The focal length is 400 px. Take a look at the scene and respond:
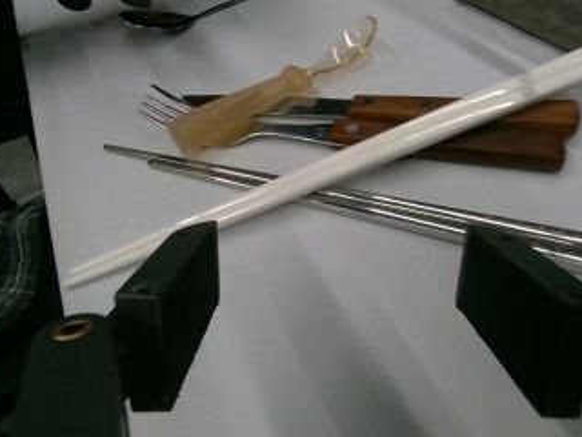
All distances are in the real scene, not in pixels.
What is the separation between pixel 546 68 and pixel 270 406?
6.77 inches

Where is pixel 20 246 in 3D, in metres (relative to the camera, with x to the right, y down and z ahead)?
(-0.179, 0.019, 0.264)

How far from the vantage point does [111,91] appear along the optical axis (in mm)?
263

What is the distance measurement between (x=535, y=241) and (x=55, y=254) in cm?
20.9

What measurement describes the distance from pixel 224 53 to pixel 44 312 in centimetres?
20.1

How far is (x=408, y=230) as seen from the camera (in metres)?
0.158

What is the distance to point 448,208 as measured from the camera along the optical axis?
0.517ft

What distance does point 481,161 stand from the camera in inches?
6.47

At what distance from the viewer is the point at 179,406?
0.453ft

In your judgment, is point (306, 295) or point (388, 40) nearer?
point (306, 295)

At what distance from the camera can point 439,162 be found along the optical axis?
0.566ft

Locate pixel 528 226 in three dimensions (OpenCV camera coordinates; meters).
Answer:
(0.088, 0.003, 0.144)

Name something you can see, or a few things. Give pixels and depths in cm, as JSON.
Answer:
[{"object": "white chopsticks", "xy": [388, 144], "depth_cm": 16.4}, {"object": "metal chopsticks", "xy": [388, 208], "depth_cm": 16.4}]

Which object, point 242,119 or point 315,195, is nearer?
point 315,195

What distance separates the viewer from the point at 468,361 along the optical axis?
0.126 meters

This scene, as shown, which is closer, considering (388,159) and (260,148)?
(388,159)

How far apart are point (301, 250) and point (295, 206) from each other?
0.023m

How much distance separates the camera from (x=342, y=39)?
0.238 metres
